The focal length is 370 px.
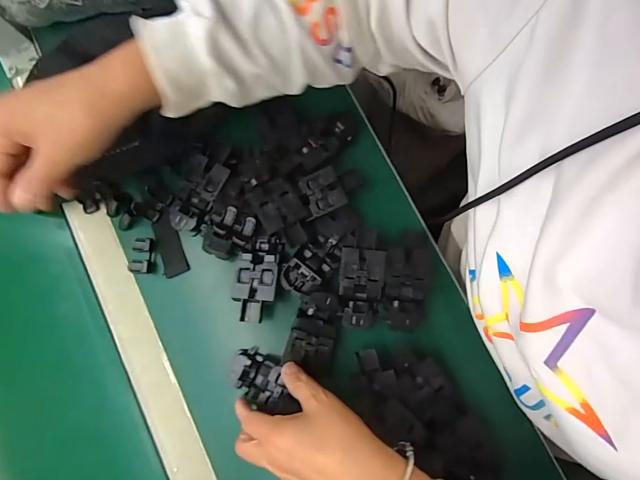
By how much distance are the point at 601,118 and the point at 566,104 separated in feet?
0.066

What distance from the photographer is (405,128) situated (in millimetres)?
981

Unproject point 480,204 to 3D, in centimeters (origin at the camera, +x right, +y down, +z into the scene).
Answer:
(12.4, -2.7, 28.0)

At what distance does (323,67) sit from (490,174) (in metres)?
0.168

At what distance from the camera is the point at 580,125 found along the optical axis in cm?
19.7

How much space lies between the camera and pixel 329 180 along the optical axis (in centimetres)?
38.0

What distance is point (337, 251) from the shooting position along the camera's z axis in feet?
1.280

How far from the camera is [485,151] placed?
26.3 centimetres

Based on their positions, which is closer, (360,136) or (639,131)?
(639,131)

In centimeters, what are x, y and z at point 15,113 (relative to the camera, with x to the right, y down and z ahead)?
(-21.0, -8.7, 26.9)

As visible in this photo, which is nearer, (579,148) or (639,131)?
(639,131)

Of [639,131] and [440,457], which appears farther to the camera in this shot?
[440,457]

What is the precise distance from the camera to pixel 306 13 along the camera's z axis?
0.927ft

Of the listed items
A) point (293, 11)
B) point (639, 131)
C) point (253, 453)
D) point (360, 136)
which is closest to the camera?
point (639, 131)

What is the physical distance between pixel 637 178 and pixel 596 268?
0.050 meters

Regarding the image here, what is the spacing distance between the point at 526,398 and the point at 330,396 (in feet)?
0.578

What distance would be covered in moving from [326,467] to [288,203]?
0.232 meters

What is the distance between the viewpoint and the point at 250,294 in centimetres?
36.7

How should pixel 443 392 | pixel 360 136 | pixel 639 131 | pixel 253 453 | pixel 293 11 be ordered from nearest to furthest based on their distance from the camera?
pixel 639 131, pixel 293 11, pixel 253 453, pixel 443 392, pixel 360 136

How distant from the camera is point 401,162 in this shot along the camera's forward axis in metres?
1.068

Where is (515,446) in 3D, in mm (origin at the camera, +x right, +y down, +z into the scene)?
(190, 199, 346)

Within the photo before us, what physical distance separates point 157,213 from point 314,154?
0.177m

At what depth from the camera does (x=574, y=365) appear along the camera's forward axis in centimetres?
22.9
